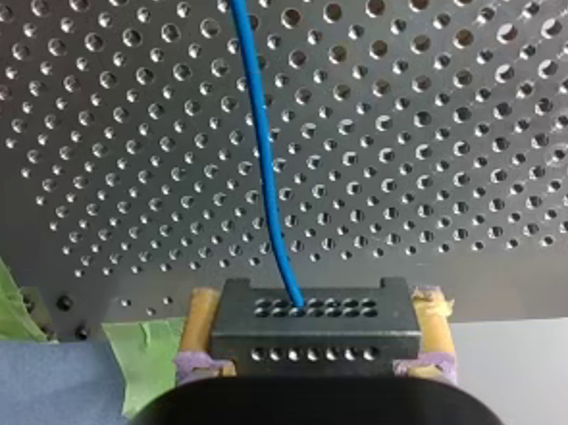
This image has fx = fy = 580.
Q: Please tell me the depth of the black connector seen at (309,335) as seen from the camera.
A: 10.6 centimeters
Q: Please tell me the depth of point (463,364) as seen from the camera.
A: 41.1 centimeters
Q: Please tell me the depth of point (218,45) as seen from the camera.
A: 29.1 centimeters
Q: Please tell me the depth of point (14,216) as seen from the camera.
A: 37.2 centimeters
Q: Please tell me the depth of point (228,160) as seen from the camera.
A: 33.1 centimeters
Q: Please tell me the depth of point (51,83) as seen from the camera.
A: 31.4 centimeters
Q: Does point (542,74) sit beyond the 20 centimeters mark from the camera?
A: Yes
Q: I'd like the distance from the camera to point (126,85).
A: 31.0 centimeters
